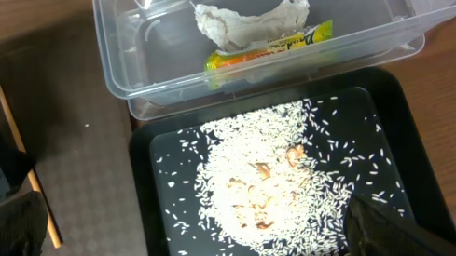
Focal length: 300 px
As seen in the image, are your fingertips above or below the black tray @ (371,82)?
The fingertips appear below the black tray @ (371,82) in the image.

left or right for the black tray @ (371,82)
Right, no doubt.

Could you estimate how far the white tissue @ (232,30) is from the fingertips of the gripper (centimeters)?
The gap is 26.9 cm.

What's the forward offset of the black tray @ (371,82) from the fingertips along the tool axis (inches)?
Roughly 8.8 in ahead of the tips.

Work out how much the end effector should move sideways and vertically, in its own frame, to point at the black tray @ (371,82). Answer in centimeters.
It's 18.5 cm to the right and 3.2 cm down in the gripper's frame.

